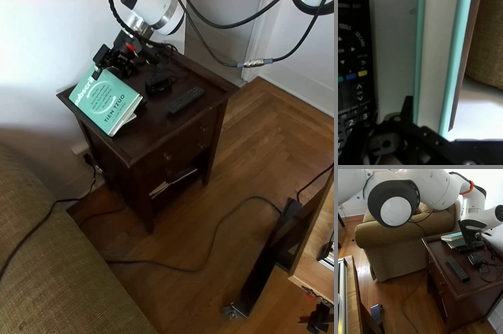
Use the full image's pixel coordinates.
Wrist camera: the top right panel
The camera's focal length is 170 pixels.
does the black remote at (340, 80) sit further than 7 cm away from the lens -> Yes.
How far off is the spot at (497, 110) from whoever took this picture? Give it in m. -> 0.495 m.
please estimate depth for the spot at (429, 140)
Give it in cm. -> 8.6 cm.
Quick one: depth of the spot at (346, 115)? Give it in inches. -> 6.2 in.
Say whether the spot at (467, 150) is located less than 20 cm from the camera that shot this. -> Yes.
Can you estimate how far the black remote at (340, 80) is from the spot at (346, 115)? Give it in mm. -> 36 mm.
